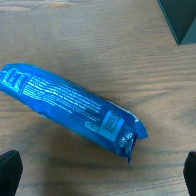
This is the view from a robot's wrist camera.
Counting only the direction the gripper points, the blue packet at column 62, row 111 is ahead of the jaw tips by 3.2 inches.
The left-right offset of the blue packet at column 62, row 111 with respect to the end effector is 1.5 inches left.
